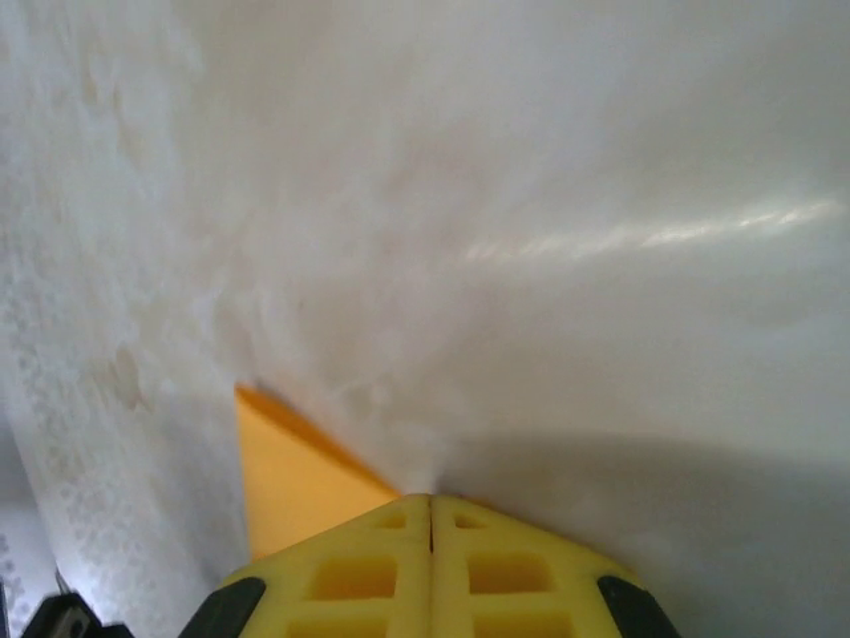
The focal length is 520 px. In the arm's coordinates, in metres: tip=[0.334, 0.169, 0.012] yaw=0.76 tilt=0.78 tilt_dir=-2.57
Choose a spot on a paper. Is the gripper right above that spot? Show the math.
Paper: pixel (286, 479)
Spot straight below the gripper: (438, 515)
Gap right in the image: about -0.047 m
Gap up in the image: about -0.013 m, after correcting for the viewing angle (in raw pixels, the point is above the landing spot)
Image right, in the arm's axes = (cos(yaw), sin(yaw)) = (cos(0.76), sin(0.76)) = (0.725, 0.689)
Image up, in the arm's axes = (-sin(yaw), cos(yaw)) = (-0.689, 0.725)
Move = gap right * image right + gap up * image up = -0.047 * (0.725, 0.689) + (-0.013) * (-0.689, 0.725) = (-0.025, -0.042) m
Target = tip + move = (0.334, 0.169) + (-0.025, -0.042) = (0.309, 0.127) m
Length of the move = sqrt((-0.025)^2 + (-0.042)^2) = 0.049 m
Lined up (within 0.02 m)? 0.049 >= 0.02, so no
